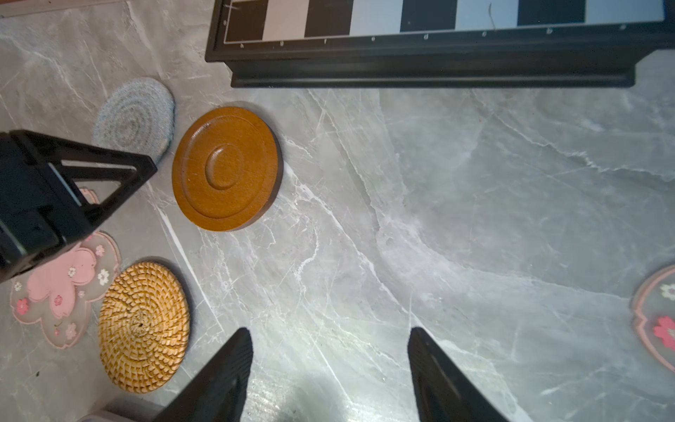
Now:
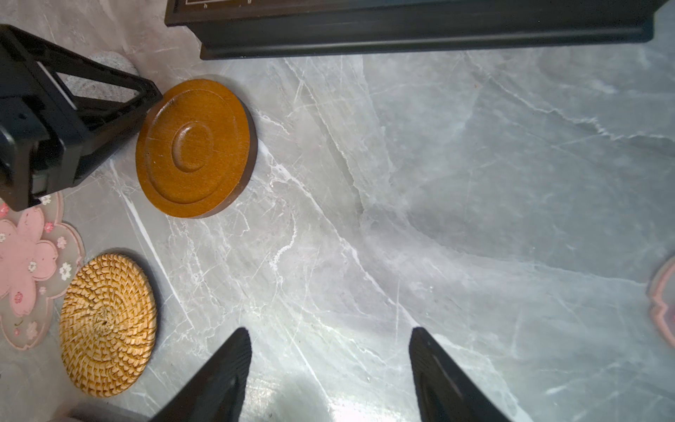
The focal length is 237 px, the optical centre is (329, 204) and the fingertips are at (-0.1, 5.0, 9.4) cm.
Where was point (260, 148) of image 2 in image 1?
[286, 170]
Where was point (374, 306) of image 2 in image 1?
[389, 314]
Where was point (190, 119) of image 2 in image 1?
[222, 142]
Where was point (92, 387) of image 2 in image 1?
[130, 384]
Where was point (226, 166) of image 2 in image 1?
[255, 185]
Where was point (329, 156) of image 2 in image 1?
[349, 178]
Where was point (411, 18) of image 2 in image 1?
[424, 62]
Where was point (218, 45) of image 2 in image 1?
[248, 76]
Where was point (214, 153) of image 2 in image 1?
[245, 173]
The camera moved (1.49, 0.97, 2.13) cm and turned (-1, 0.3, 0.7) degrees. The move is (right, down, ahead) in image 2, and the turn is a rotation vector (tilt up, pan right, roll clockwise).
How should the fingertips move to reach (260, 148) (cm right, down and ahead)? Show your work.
In image 1: (286, 170)
Lens distortion: small
Without the rotation = (286, 170) rotated by (1, -0.3, -0.7) degrees = (284, 166)
Shift in x = 284 − 260 = 24 px
Pixels from centre = 284 − 329 = -45 px
Depth = (focal length × move right − pixels from centre × move ahead) ÷ shift = (237 × 1.49 − (-45) × 2.13) ÷ 24 = (353.13 − (-95.85)) ÷ 24 = 448.98 ÷ 24 = 18.7 cm
Right of the camera ≈ -5.4 cm
Down from the camera ≈ -4.1 cm
Offset = (right, down, depth) − fingertips = (-5.4, -4.1, 18.7) − (-0.1, 5.0, 9.4) = (-5.3, -9.1, 9.3) cm
Between the fingers? no
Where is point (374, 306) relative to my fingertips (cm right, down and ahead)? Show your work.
In image 1: (389, 314)
Lens distortion: small
Without the rotation = (389, 314) rotated by (1, -0.3, -0.7) degrees = (389, 308)
Shift in x = 389 − 374 = 15 px
Pixels from centre = 389 − 329 = 60 px
Depth = (focal length × move right − pixels from centre × move ahead) ÷ shift = (237 × 1.49 − 60 × 2.13) ÷ 15 = (353.13 − 127.8) ÷ 15 = 225.33 ÷ 15 = 15.0 cm
Right of the camera ≈ 2.8 cm
Down from the camera ≈ 6.1 cm
Offset = (right, down, depth) − fingertips = (2.8, 6.1, 15.0) − (-0.1, 5.0, 9.4) = (2.9, 1.1, 5.6) cm
Between the fingers? no
